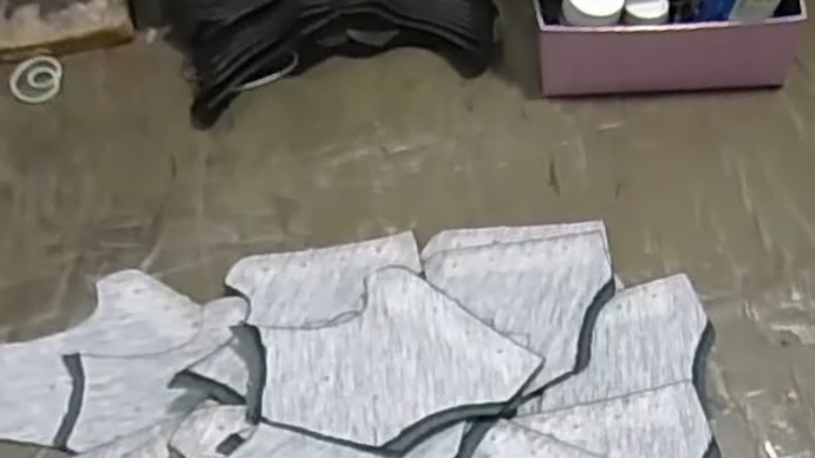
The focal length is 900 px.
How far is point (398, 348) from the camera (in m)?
0.45
